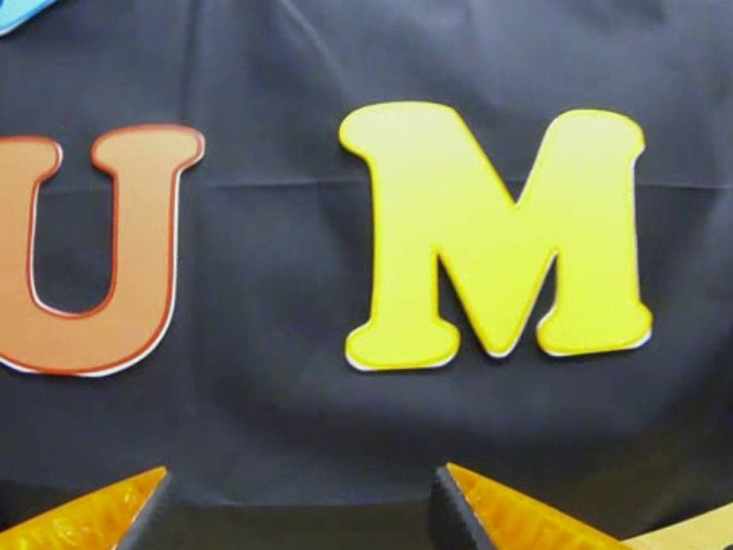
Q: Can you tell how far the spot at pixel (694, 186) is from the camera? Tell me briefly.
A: The depth of the spot at pixel (694, 186) is 52.5 cm.
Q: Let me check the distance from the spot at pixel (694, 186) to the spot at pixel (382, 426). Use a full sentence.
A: The real-world distance between the spot at pixel (694, 186) and the spot at pixel (382, 426) is approximately 47.8 cm.
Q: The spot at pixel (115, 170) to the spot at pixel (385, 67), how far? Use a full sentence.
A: Between the spot at pixel (115, 170) and the spot at pixel (385, 67), the distance is 32.3 cm.
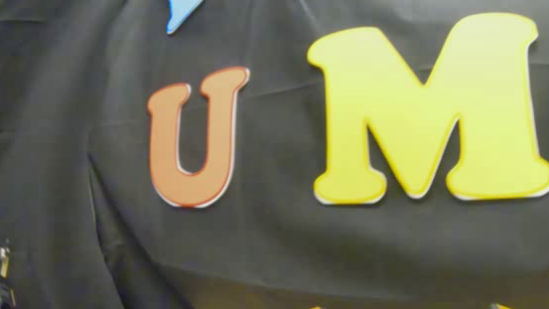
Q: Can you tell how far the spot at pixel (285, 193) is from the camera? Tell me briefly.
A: The depth of the spot at pixel (285, 193) is 55.4 cm.
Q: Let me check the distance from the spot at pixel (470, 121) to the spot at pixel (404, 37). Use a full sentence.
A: The real-world distance between the spot at pixel (470, 121) and the spot at pixel (404, 37) is approximately 19.1 cm.
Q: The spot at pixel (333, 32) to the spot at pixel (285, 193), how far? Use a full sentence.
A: Between the spot at pixel (333, 32) and the spot at pixel (285, 193), the distance is 32.8 cm.
